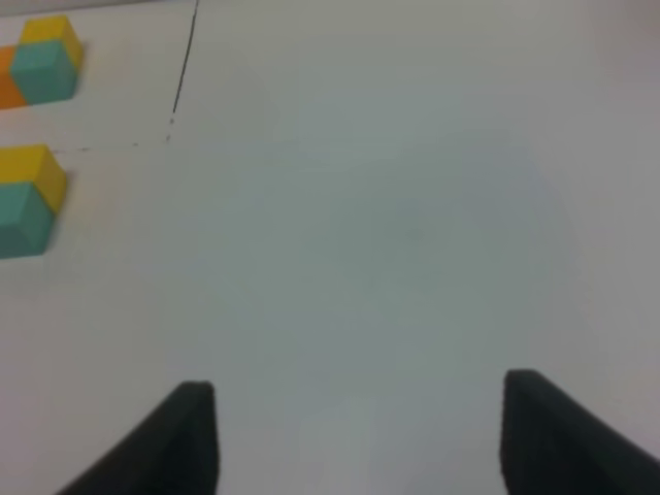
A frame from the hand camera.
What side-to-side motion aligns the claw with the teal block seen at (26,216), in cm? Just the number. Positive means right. -19.7
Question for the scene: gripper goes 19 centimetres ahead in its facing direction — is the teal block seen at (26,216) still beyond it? yes
